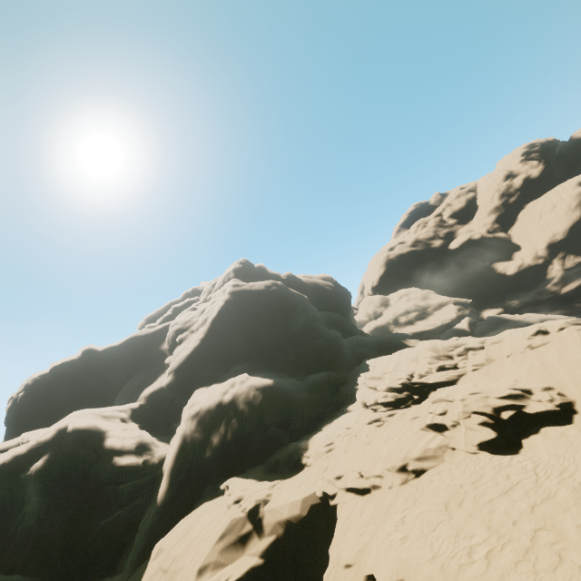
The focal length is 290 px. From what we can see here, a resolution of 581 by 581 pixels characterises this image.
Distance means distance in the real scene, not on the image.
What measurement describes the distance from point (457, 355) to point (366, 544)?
47.7ft

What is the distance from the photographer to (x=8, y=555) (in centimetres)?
2131

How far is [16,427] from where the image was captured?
41.3 meters

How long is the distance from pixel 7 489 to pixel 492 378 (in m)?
37.9

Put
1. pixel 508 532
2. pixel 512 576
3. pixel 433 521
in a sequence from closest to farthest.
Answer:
pixel 512 576 < pixel 508 532 < pixel 433 521

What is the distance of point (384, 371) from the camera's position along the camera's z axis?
23.3 m

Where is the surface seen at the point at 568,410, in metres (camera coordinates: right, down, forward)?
(11.01, 4.76, 11.49)

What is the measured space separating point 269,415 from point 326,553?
12.1 metres

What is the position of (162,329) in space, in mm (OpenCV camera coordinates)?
(-21610, 6537, 49219)

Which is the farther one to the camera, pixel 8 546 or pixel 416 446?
pixel 8 546

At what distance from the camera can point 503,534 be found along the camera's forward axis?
7.25m

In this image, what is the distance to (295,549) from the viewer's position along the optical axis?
14258mm

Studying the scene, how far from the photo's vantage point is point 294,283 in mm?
64688

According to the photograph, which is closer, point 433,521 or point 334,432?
point 433,521

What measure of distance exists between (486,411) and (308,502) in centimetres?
1002

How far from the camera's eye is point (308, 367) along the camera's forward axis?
36312 millimetres

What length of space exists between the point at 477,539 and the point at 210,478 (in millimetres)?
19682

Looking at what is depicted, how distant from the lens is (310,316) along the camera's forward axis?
1939 inches

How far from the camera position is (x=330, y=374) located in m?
33.0

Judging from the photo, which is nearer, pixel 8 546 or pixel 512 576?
pixel 512 576

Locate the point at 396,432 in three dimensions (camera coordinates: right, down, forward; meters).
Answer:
(5.88, 7.89, 16.14)

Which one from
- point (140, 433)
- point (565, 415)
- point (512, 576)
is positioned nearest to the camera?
point (512, 576)

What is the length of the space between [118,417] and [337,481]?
24731 millimetres
